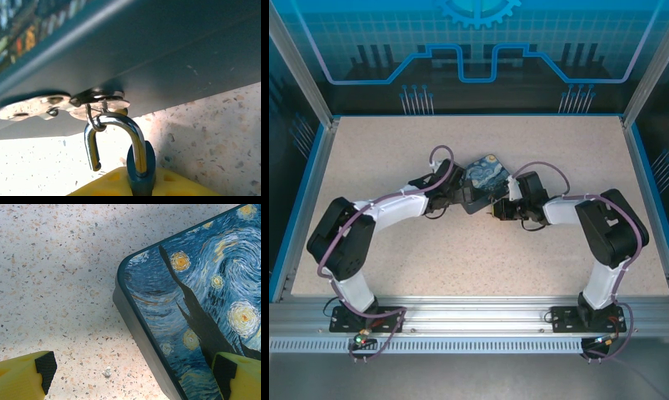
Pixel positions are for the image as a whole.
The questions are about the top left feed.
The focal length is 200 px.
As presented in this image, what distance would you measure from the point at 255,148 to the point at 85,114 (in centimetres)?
6.6

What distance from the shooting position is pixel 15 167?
0.606 feet

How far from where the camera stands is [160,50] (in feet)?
0.15

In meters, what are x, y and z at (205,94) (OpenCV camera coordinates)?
(0.032, -0.001, 0.084)

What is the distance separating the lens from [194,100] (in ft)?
0.30

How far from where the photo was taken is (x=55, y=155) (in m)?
0.15

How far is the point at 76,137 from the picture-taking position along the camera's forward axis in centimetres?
13.7

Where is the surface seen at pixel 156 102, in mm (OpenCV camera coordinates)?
(11, 2, 85)

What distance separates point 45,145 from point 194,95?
0.414 ft

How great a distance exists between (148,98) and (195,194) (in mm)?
38

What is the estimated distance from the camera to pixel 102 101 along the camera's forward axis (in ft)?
0.22

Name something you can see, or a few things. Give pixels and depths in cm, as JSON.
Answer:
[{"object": "padlock", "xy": [141, 177], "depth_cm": 7.1}]

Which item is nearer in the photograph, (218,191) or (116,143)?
(218,191)

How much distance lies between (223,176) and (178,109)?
35mm

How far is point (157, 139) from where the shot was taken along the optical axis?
10.0cm

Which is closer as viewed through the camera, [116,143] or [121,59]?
[121,59]

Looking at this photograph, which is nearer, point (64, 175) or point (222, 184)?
point (222, 184)

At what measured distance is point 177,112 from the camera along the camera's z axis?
9.5 centimetres
